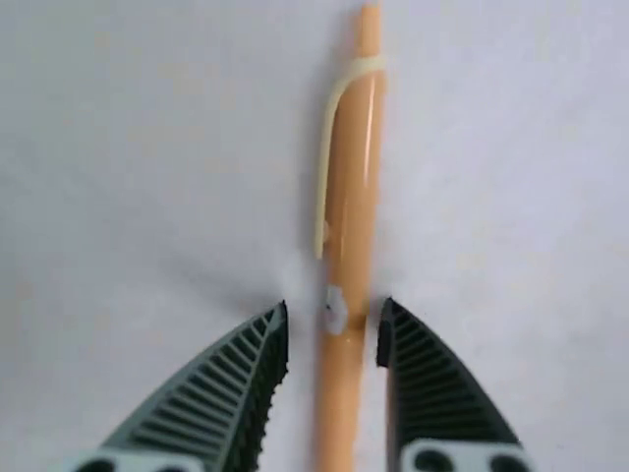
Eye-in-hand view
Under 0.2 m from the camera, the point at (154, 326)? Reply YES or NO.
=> YES
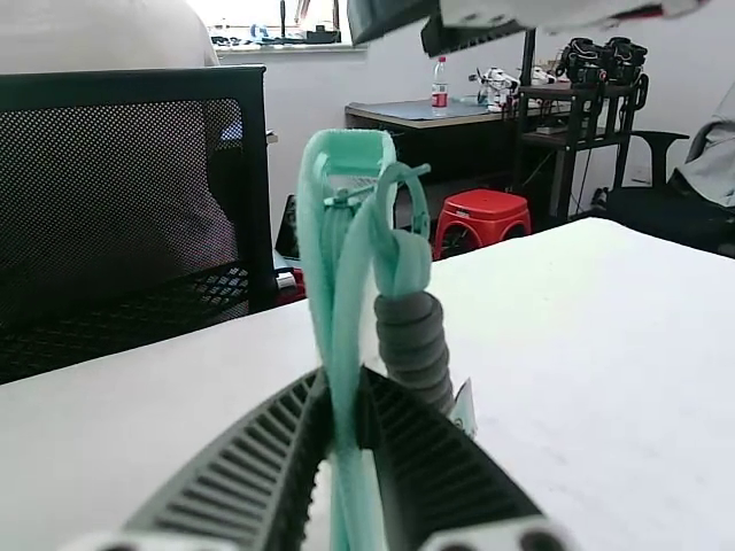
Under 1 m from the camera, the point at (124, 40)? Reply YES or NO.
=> YES
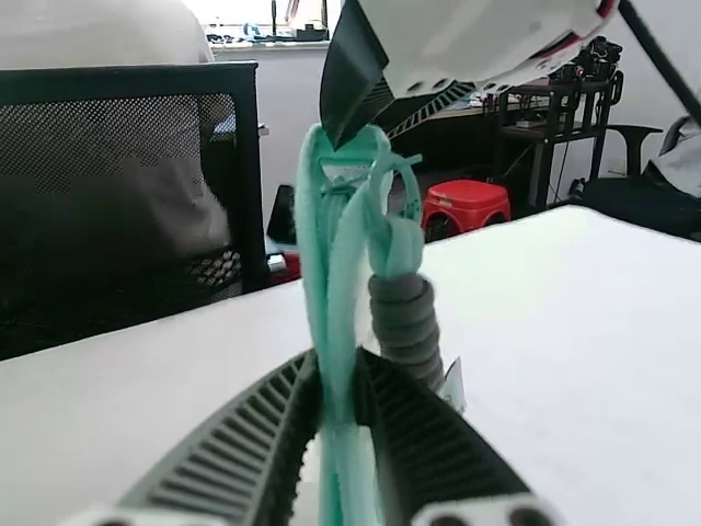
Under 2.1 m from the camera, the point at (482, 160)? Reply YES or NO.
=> NO
